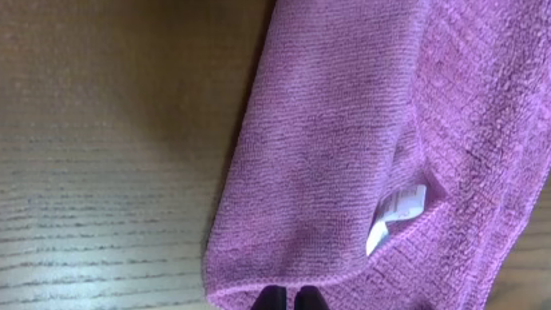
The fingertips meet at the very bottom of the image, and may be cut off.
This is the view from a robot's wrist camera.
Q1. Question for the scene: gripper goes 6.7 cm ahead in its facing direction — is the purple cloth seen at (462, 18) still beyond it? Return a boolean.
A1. true

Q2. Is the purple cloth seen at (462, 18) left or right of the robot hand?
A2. right

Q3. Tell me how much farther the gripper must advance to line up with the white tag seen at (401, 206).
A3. 106 mm

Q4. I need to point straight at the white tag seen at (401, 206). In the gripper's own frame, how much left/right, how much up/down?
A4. 55 mm right, then 43 mm down

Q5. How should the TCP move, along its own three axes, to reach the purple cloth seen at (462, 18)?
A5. 87 mm right, then 38 mm up, then 153 mm forward

